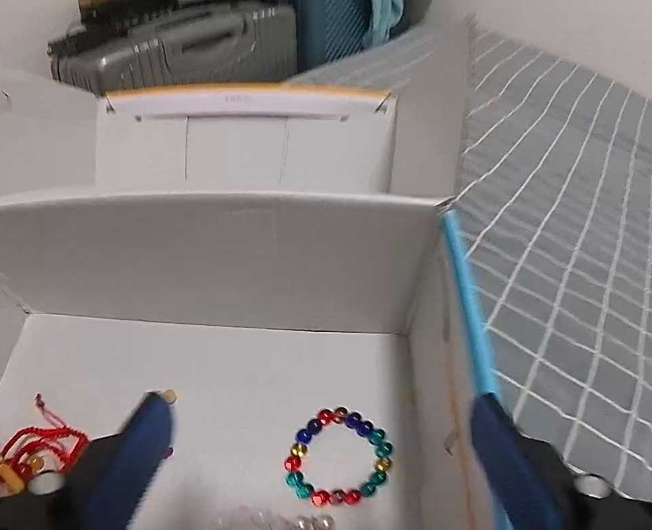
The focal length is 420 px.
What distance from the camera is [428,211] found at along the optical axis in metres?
0.220

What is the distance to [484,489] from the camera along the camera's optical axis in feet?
0.419

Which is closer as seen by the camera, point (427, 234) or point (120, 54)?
point (427, 234)

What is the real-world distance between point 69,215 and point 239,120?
0.248 meters

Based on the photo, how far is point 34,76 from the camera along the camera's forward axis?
28.5cm

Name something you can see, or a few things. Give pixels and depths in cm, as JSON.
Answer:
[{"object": "white box", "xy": [207, 282], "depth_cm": 26.6}]

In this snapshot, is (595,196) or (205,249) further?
(595,196)

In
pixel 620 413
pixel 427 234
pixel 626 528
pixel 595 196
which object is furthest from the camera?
pixel 595 196

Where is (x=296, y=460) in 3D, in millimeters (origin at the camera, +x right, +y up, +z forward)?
(-18, -118, 230)

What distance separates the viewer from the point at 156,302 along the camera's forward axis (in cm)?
28.2

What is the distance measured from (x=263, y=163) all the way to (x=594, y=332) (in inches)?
14.78

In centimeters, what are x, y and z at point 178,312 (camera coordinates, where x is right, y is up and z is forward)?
(-10.9, -3.4, 29.0)

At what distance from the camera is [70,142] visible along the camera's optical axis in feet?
1.203

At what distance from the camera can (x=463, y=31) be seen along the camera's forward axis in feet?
0.694

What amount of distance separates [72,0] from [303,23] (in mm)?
485

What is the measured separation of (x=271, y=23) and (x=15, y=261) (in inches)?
25.93

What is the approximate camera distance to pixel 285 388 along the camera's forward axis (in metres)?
0.268

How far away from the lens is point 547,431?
24.8 cm
